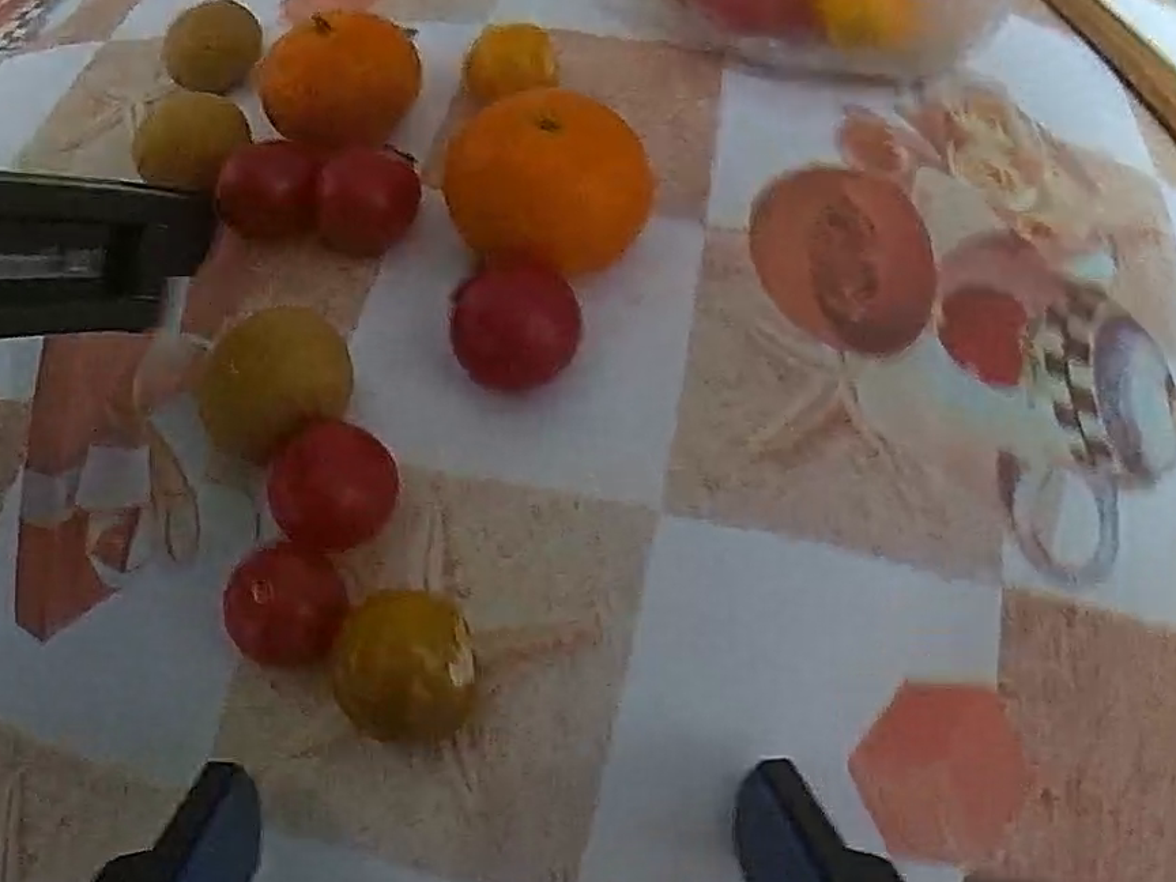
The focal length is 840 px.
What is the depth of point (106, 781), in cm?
13.2
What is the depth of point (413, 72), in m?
0.162
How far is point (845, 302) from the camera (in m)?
0.151
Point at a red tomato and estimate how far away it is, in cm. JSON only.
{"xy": [330, 483], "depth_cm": 12.9}
